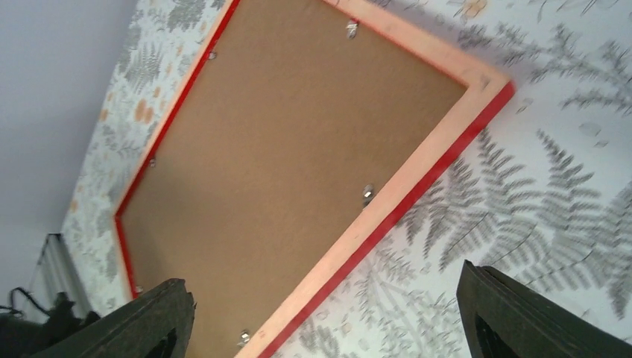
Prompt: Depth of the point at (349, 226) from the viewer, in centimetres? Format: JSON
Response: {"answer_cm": 23.3}

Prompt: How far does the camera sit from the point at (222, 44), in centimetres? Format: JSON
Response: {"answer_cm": 38.3}

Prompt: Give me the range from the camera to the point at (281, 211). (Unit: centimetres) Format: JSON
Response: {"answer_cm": 27.7}

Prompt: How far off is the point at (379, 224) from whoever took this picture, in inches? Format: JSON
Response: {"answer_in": 8.2}

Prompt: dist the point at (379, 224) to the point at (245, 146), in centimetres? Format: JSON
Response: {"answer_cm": 17.2}

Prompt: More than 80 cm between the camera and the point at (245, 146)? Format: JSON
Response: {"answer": false}

